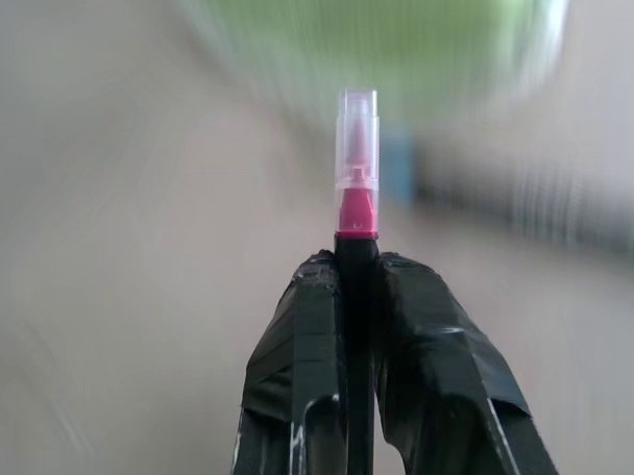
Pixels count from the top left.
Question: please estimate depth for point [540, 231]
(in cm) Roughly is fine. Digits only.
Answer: 16

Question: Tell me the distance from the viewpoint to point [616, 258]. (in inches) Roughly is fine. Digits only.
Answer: 6

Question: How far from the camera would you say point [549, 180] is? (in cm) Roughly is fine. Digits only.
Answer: 16

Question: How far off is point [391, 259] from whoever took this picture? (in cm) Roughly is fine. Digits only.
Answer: 9

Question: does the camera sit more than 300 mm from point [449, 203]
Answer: no

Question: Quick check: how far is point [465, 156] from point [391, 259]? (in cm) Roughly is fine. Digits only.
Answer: 10

